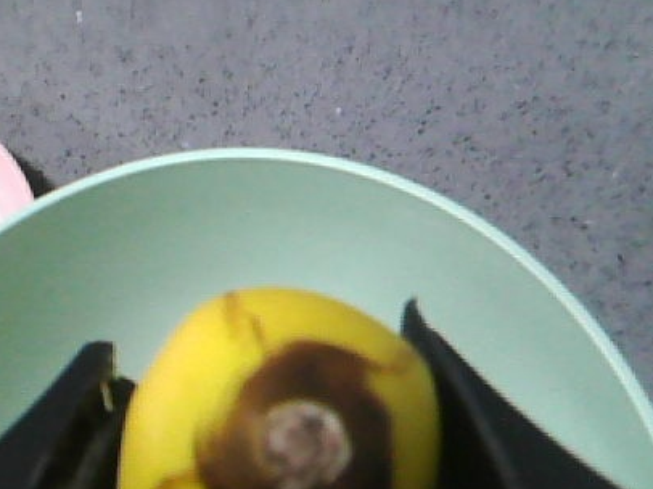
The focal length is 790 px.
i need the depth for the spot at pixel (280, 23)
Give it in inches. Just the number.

15

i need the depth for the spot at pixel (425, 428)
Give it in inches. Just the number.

3

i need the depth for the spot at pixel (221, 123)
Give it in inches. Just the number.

14

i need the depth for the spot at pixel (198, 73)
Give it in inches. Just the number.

14

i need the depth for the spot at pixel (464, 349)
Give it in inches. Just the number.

9

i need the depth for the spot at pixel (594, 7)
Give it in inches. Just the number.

15

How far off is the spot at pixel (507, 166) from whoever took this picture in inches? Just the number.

13

